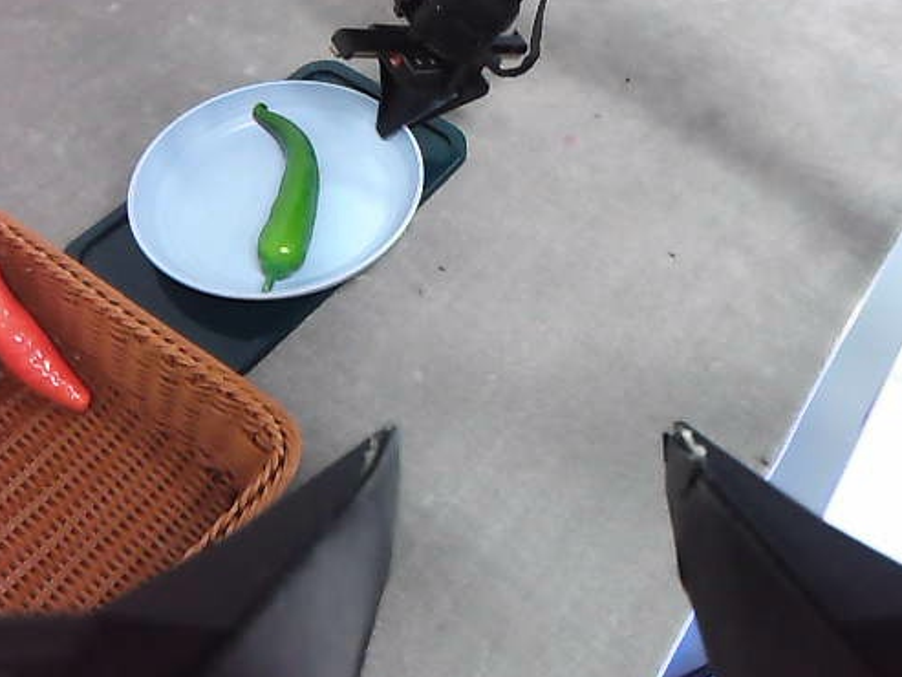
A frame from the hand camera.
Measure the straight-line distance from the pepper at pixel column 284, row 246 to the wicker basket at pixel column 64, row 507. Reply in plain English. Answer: A string stretched from the pepper at pixel column 284, row 246 to the wicker basket at pixel column 64, row 507 would measure 20.0 centimetres.
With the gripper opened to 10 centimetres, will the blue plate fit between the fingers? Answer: no
